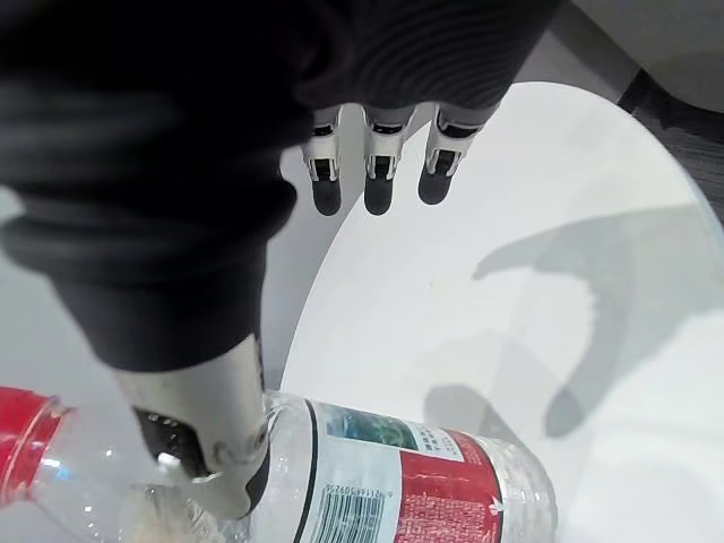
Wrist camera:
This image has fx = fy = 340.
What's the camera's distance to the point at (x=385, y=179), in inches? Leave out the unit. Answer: 6.2
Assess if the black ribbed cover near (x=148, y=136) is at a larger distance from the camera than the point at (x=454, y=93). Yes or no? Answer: no
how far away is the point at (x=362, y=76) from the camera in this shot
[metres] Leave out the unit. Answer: 0.057
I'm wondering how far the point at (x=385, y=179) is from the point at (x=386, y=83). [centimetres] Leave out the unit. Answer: 9.7
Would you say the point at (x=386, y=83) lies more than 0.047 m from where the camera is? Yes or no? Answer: yes
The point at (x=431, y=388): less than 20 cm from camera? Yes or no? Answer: no
